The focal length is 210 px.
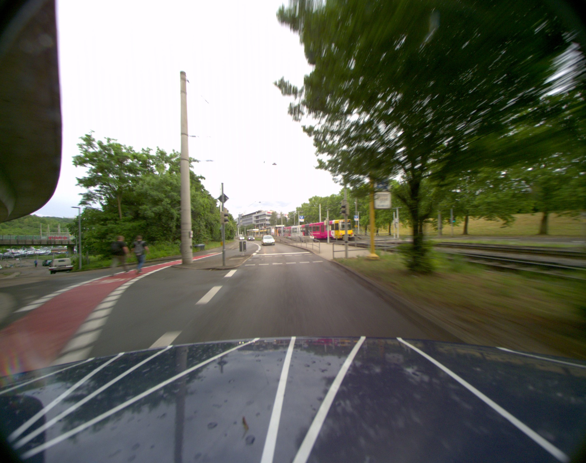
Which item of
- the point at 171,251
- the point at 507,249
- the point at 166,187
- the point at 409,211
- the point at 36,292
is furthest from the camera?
the point at 166,187

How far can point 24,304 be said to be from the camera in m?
5.84

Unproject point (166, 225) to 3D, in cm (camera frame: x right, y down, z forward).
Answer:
(-1295, -88, 2083)

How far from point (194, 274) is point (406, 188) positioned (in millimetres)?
9319

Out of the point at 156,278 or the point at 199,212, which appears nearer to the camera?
the point at 156,278

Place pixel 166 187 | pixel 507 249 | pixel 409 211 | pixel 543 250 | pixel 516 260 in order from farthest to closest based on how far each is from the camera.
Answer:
pixel 166 187 > pixel 507 249 > pixel 543 250 > pixel 516 260 > pixel 409 211

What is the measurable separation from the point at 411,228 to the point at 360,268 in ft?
8.94

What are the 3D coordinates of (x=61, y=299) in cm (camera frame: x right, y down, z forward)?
(-702, 197, 621)

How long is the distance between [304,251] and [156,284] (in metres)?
11.7

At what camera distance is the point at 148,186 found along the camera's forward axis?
1953 cm

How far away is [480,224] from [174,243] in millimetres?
61347

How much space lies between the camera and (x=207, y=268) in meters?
10.9

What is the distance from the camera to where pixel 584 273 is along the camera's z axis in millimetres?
6143

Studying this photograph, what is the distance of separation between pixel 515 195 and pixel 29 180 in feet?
197

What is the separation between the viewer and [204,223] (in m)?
27.7

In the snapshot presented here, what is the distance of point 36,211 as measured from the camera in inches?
2128

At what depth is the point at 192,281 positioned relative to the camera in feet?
25.6

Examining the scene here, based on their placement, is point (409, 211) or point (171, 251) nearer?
point (409, 211)

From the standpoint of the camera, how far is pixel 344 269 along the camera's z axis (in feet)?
26.5

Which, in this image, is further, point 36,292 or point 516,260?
point 516,260

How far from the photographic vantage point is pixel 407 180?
232 inches

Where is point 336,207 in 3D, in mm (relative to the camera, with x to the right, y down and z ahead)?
(14591, -9226, 71530)

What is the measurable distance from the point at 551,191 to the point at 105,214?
4985cm
